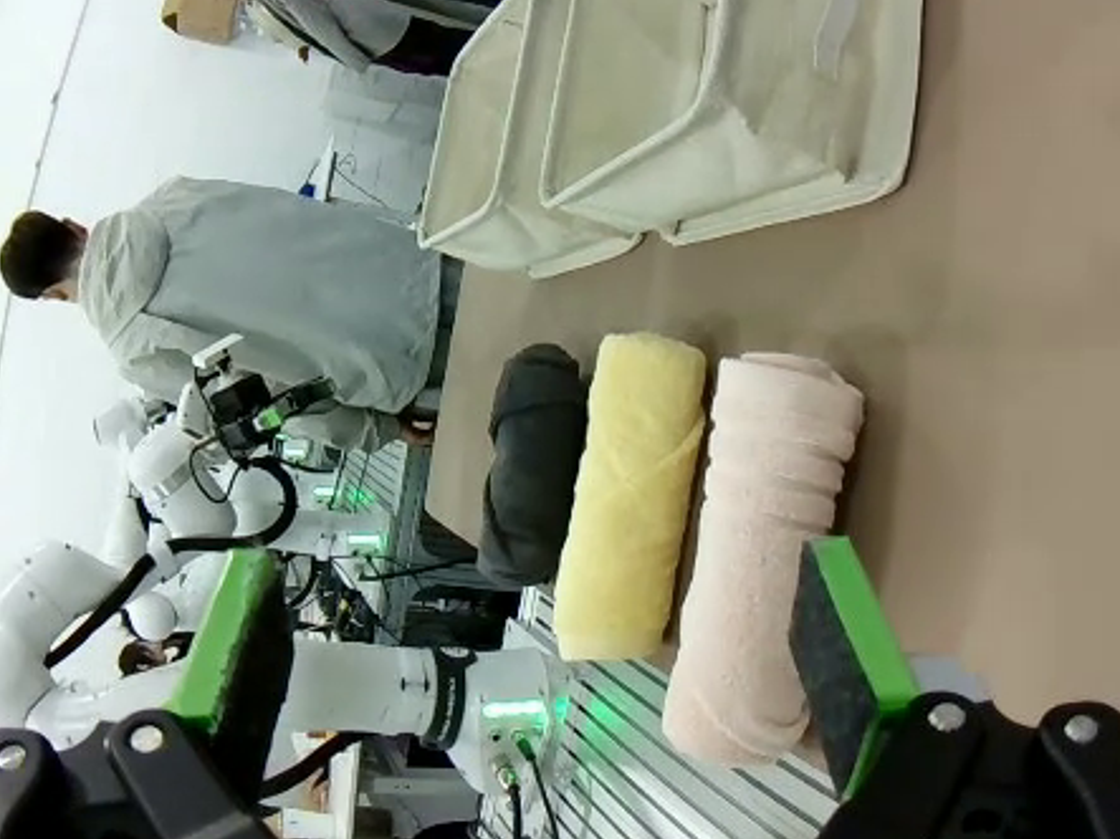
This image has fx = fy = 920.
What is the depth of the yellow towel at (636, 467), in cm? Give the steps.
Real span ~ 21.8 cm
Edges: (602, 657), (660, 336)
Span in the image = sqrt((660 - 602)**2 + (657 - 336)**2) = 326 px
Depth = focal length * real span / span in the image = 920 * 21.8 / 326 = 61.5 cm
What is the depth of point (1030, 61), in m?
0.399
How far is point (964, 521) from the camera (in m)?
0.394
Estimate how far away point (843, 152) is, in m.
0.476
